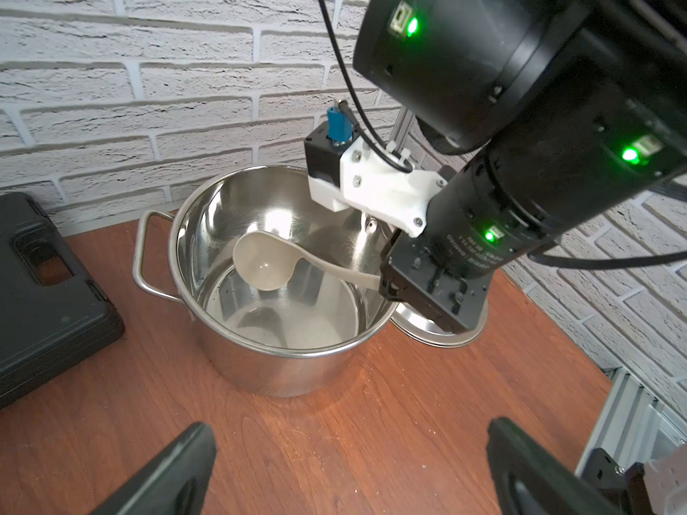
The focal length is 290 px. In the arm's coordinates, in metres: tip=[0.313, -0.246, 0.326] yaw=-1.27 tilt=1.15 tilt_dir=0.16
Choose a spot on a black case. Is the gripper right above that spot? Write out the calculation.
Black case: at (25, 328)
Spot straight below the gripper: (272, 484)
Error right in the image ≈ -0.278 m
Error up in the image ≈ 0.121 m
Image right, in the arm's axes = (cos(yaw), sin(yaw)) = (cos(-1.27), sin(-1.27)) = (0.296, -0.955)
Image up, in the arm's axes = (-sin(yaw), cos(yaw)) = (0.955, 0.296)
Move = error right * image right + error up * image up = -0.278 * (0.296, -0.955) + 0.121 * (0.955, 0.296) = (0.033, 0.301) m
Goal = tip + move = (0.313, -0.246) + (0.033, 0.301) = (0.346, 0.055) m
Length of the move = sqrt(0.033^2 + 0.301^2) = 0.303 m
Lined up (within 0.02 m)? 0.303 >= 0.02, so no
